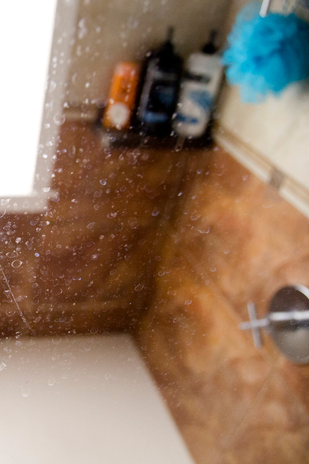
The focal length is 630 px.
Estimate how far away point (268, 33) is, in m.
1.158
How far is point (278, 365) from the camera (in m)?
1.215
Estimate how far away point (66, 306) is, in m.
1.457
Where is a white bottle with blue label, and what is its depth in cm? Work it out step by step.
Location: (198, 93)
Edges: (187, 137), (211, 42)
Size in pixels = √((211 - 187)² + (137 - 42)²) = 98 px
Actual size ≈ 21.0 cm
Distance = focal length × actual size / size in pixels = 630 × 21.0 / 98 = 135.0 cm
